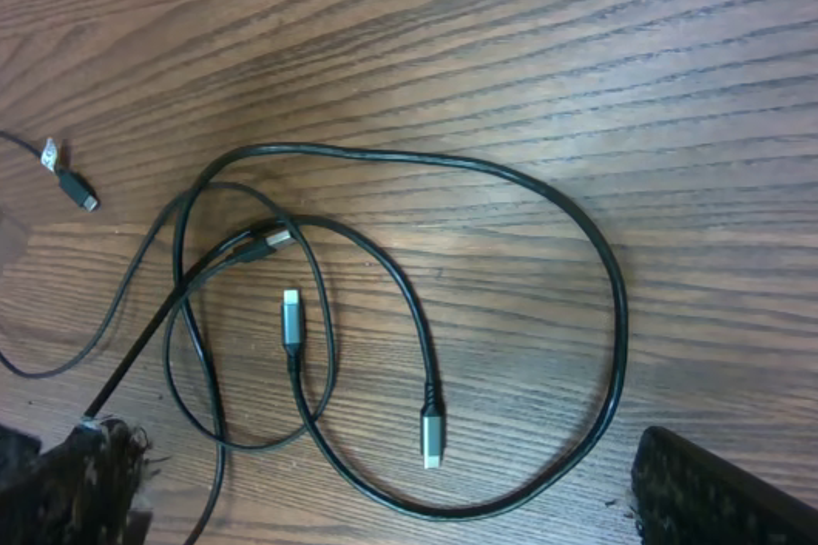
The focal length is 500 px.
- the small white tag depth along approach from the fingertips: 232 millimetres
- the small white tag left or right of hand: left
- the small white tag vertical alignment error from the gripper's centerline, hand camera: up by 8 millimetres
